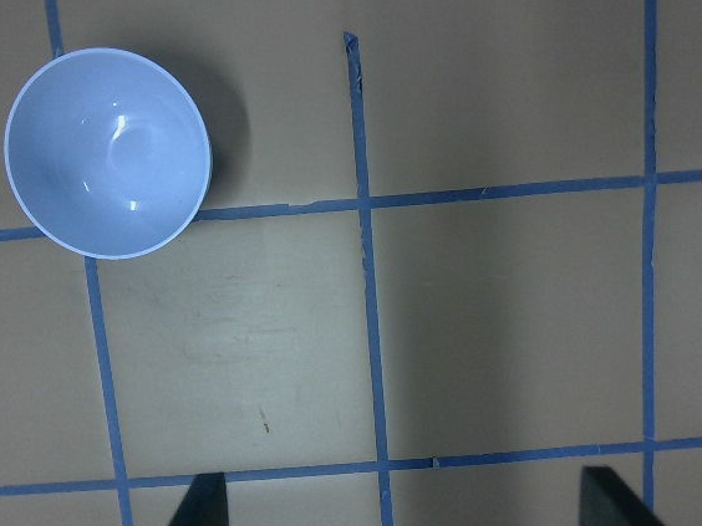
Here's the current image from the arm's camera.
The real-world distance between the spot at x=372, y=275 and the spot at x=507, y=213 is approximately 126 millimeters.
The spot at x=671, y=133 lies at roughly 476 millimeters from the camera.
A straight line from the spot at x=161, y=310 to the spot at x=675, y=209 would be 447 millimeters long.
